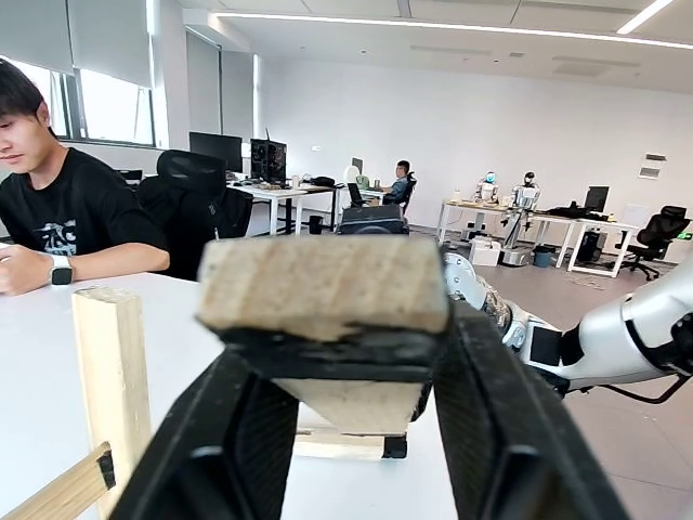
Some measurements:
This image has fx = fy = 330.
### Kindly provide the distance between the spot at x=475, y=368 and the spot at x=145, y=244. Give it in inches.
37.0

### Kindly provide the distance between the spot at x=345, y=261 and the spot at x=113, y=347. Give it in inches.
7.4

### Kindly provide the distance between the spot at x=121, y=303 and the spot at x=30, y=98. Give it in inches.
35.3

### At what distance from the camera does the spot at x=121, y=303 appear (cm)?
18.1

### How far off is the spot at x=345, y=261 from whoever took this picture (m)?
0.055

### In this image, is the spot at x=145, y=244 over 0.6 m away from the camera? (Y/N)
Y

